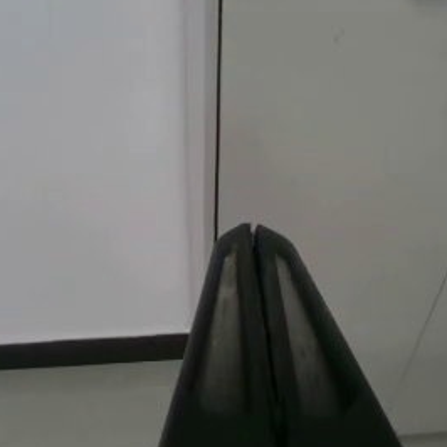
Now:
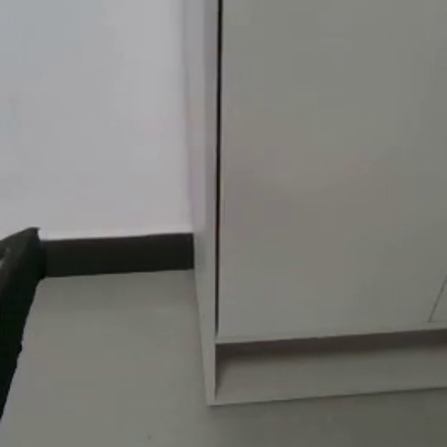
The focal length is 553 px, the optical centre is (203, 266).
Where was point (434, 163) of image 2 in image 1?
[369, 348]
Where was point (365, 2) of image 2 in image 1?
[316, 271]
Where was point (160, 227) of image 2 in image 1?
[163, 329]
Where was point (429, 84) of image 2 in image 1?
[363, 308]
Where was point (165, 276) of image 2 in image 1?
[166, 366]
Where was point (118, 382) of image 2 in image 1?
out of view
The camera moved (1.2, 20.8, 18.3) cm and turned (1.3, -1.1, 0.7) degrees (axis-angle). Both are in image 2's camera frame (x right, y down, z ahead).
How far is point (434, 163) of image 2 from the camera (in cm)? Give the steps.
In image 1: (369, 348)
Lens distortion: small
Corrected for the turn = (369, 348) rotated by (-1.3, 1.1, -0.7) degrees = (382, 359)
Disparity in y = 359 - 163 = 196 px
Pixels from centre = 359 - 266 = 93 px
Depth = (focal length × move down - pixels from centre × move ahead) / disparity = (553 × 20.8 - 93 × 18.3) / 196 = (11502.4 - 1701.9) / 196 = 9800.5 / 196 = 50.0 cm
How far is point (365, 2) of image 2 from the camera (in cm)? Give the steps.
In image 1: (316, 271)
Lens distortion: small
Corrected for the turn = (316, 271) rotated by (-1.3, 1.1, -0.7) degrees = (327, 282)
Disparity in y = 282 - 2 = 280 px
Pixels from centre = 282 - 266 = 16 px
Depth = (focal length × move down - pixels from centre × move ahead) / disparity = (553 × 20.8 - 16 × 18.3) / 280 = (11502.4 - 292.8) / 280 = 11209.6 / 280 = 40.0 cm
